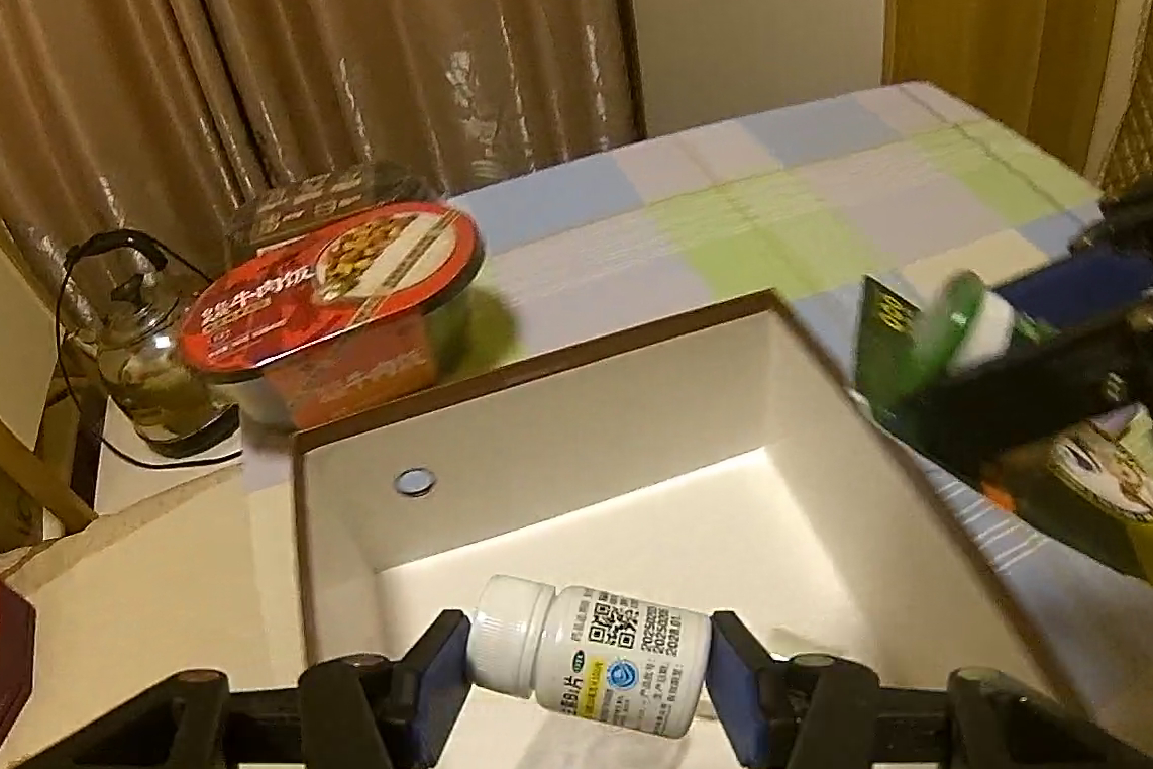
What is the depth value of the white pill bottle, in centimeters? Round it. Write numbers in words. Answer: fourteen centimetres
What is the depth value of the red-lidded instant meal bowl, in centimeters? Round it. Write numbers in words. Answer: forty-two centimetres
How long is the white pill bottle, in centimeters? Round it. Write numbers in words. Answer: four centimetres
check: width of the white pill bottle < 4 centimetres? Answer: yes
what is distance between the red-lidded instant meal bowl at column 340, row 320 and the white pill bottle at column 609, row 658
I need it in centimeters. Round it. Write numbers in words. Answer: thirty-four centimetres
